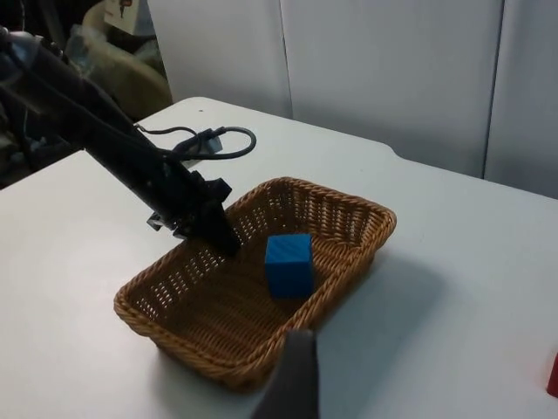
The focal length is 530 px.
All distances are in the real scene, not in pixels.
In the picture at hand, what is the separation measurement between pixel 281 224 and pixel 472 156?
1.164 feet

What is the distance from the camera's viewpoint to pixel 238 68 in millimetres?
1137

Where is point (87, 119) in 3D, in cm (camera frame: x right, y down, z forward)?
(-18.0, -10.0, 50.7)

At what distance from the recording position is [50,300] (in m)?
0.67

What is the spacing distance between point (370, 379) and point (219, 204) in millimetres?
250

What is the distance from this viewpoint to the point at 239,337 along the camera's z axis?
1.874 feet

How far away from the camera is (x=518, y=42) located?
28.42 inches

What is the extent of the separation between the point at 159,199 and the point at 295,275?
0.556 feet

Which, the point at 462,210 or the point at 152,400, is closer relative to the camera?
the point at 152,400

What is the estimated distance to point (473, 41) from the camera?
763mm

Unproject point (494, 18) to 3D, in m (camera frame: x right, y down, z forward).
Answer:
(0.294, -0.279, 0.727)

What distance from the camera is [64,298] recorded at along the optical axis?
2.182ft

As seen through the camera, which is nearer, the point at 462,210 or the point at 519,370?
the point at 519,370

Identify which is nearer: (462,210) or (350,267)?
(350,267)

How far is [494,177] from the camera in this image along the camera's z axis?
0.85 metres

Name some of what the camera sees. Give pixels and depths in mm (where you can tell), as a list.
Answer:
- blue cube (288,263): 581 mm
- basket (344,263)

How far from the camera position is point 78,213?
0.83 m

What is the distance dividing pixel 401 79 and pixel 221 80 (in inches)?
18.33
